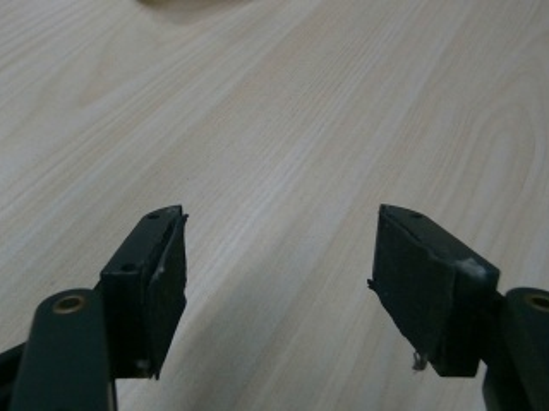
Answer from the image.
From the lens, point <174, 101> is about 180 mm away.
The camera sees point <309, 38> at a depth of 215 mm.
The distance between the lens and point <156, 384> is 116 mm.
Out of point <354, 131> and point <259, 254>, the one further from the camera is point <354, 131>.
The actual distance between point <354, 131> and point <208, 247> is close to 92 mm.
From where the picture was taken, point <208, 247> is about 143 mm away.
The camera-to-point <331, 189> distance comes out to 164 mm.
